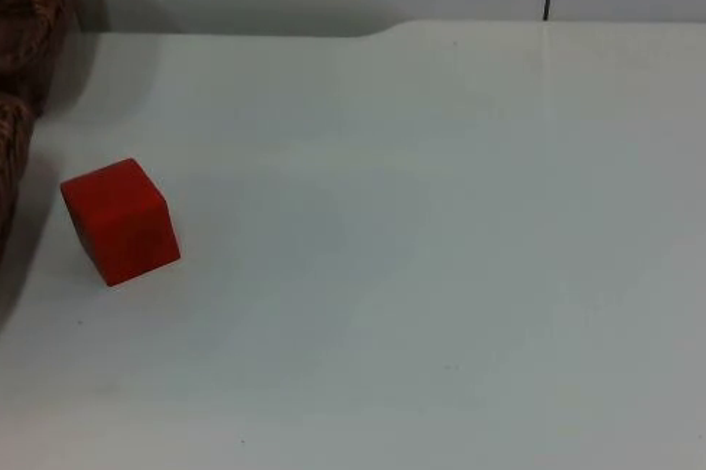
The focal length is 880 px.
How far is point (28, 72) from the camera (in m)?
0.601
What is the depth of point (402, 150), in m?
0.626
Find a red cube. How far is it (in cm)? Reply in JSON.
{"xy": [121, 221], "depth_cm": 51.5}
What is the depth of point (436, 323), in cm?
52.1
